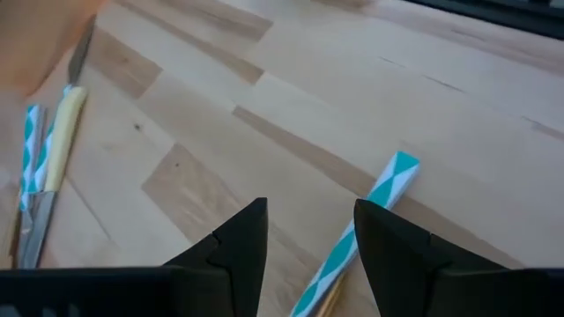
the yellow handle near (x=73, y=101) distance from fingertips (cm) = 29
hand move to the blade near (x=81, y=51) (cm; positive means right and up and forward) = -24, 6, 25
required lateral move for the teal-and-white striped handle near (x=397, y=177) = right
